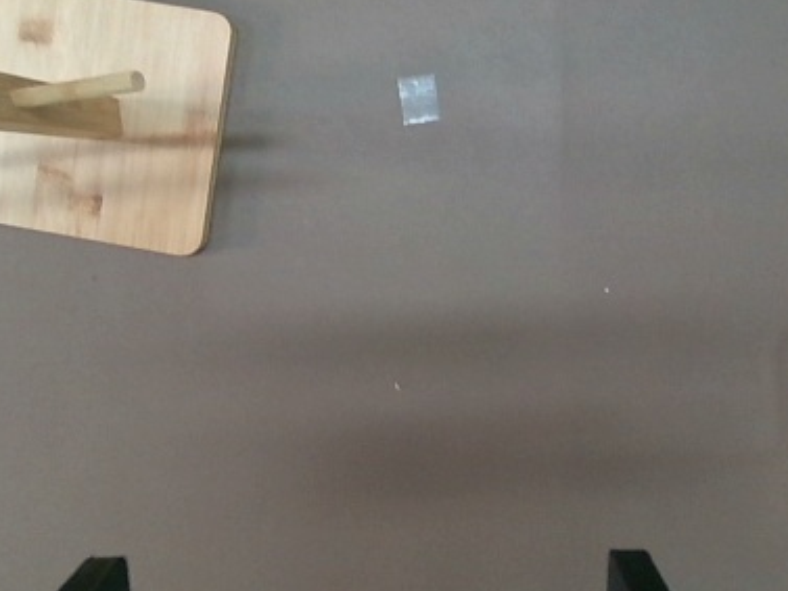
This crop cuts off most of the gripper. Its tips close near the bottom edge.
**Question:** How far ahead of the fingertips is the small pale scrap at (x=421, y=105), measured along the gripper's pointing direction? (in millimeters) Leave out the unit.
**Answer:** 370

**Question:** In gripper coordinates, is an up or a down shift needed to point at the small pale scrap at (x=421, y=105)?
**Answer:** up

